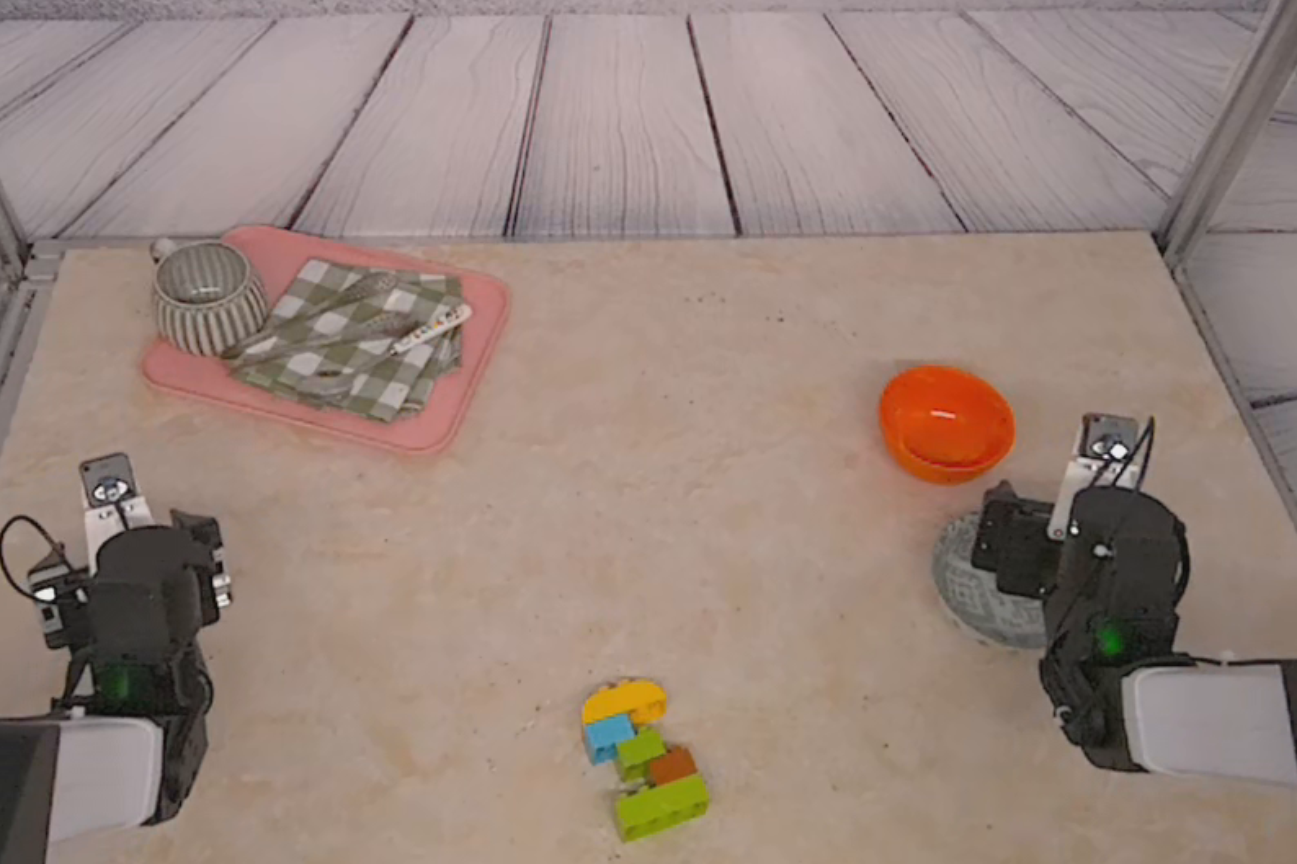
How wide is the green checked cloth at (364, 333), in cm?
17.8
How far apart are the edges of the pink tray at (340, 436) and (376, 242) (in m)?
0.221
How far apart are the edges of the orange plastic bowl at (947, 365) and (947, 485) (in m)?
0.107
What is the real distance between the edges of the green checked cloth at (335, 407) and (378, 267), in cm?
15.2
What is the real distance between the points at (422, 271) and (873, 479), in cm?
46.3
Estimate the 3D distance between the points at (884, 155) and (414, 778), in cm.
72.5
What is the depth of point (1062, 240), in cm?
124.8
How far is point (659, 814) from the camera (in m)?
0.855
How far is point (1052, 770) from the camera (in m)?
0.889
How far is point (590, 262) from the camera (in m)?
1.224
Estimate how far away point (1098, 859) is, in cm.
85.2
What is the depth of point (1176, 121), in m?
1.172
